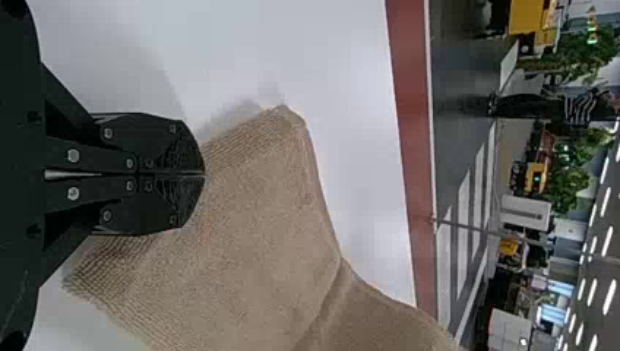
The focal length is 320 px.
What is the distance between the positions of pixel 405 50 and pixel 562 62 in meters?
6.668

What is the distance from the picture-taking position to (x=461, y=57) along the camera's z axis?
3584 millimetres

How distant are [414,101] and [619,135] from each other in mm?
12183

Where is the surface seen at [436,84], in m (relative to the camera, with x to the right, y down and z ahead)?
(1.204, -0.860, 3.009)

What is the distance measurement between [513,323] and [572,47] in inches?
248.00

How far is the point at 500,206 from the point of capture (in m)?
6.718

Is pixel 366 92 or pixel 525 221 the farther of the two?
pixel 525 221

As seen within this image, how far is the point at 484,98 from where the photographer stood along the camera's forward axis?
492.4cm

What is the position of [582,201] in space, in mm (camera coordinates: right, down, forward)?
(9599, 949, 11037)

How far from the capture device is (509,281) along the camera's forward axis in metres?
7.997

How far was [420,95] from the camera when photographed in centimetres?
272.7

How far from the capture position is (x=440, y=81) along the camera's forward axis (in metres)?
3.105

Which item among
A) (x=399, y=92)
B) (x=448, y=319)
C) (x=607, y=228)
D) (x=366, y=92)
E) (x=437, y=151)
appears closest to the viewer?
(x=366, y=92)

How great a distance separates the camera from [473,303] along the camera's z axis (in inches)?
258.26

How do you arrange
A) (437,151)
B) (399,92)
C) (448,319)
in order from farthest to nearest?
(448,319), (437,151), (399,92)

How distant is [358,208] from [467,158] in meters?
4.642

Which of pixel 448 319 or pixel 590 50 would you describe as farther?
pixel 590 50

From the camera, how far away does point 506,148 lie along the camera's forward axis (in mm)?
7149

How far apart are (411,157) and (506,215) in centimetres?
520.9

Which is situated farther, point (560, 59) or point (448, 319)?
point (560, 59)

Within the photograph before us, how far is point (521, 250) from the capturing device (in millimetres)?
7597

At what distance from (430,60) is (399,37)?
71.2cm

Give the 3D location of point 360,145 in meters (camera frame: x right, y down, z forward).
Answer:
(0.062, -0.036, 0.393)
